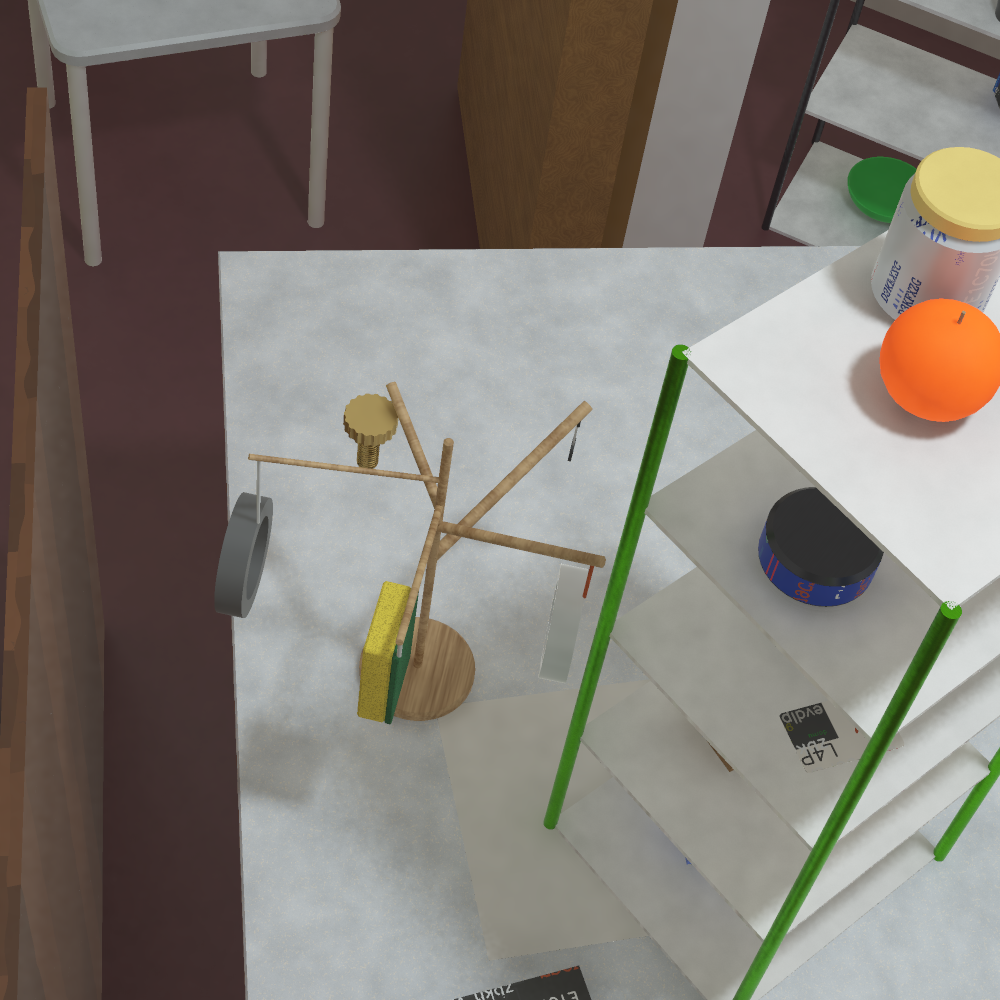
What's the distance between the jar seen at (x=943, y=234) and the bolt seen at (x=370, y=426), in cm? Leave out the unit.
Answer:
62
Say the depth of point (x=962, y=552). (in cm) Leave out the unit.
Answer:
122
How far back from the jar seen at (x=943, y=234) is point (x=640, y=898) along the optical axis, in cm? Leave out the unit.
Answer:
55
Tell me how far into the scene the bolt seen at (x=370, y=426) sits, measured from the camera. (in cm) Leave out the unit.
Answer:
172
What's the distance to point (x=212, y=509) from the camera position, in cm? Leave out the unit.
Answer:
298
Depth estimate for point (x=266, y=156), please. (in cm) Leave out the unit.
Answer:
343
